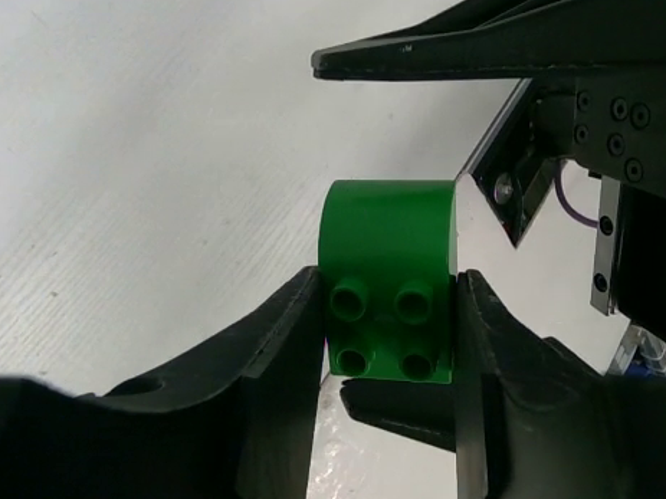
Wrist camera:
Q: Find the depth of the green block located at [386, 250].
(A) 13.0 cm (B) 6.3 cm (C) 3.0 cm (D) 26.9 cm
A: A
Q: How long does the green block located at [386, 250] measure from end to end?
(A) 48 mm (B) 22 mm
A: A
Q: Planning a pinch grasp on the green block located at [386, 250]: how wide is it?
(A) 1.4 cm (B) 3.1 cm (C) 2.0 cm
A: B
